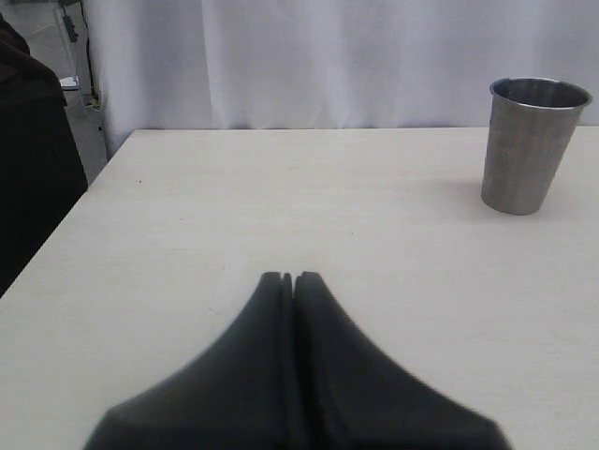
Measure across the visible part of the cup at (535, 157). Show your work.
Physical size ≈ 13.6 cm
Opposite edges: (531, 212), (542, 79)
Apparent size = sqrt((542 - 531)^2 + (212 - 79)^2) = 133 px
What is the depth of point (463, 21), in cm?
59.5
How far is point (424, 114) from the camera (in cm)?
66.6
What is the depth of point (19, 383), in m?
0.319
